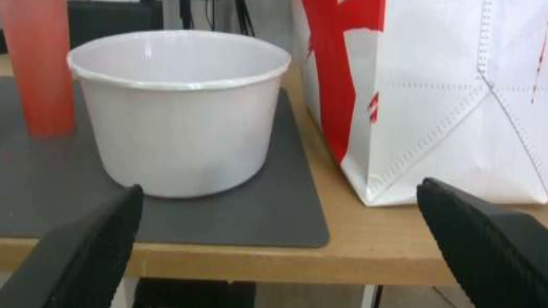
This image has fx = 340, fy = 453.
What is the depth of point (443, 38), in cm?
30.6
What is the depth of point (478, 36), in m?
0.304
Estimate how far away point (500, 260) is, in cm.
8.5
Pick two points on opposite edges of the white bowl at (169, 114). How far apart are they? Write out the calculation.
True size ≈ 17.8 cm
Edge pixels: (89, 114), (274, 114)
Size in the image = 274 − 89 = 185 px
